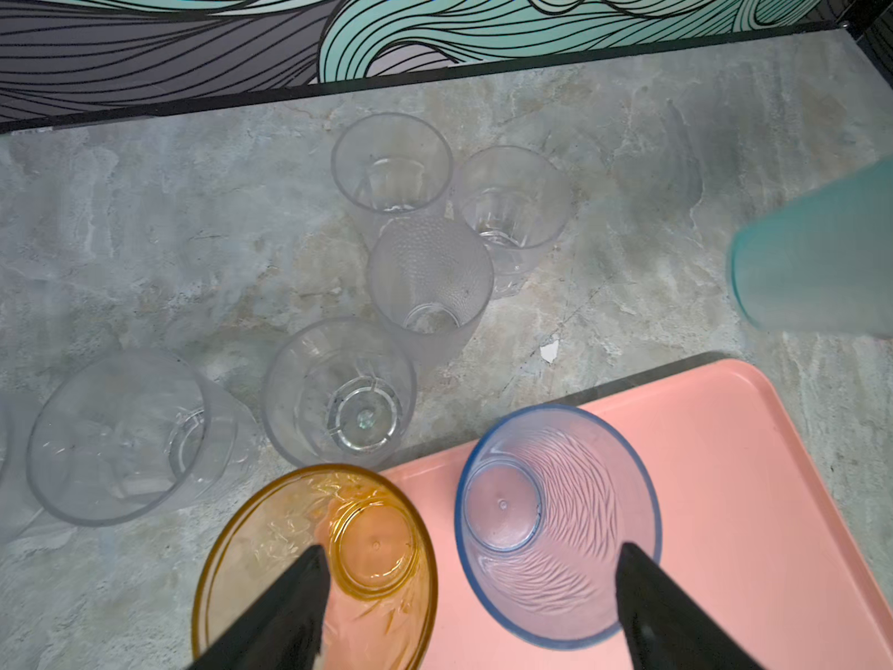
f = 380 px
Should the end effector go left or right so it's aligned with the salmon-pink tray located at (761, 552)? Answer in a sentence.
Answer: To reach the salmon-pink tray located at (761, 552), the hand has to go right.
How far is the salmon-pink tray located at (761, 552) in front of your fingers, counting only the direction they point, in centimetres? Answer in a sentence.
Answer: Measured along the approach axis, the fingertips are short of the salmon-pink tray located at (761, 552) by 12.4 cm.
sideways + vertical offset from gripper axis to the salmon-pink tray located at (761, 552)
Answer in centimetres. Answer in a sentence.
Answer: The in-plane displacement from the gripper axis to the salmon-pink tray located at (761, 552) amounts to 22.0 cm right and 17.5 cm down.
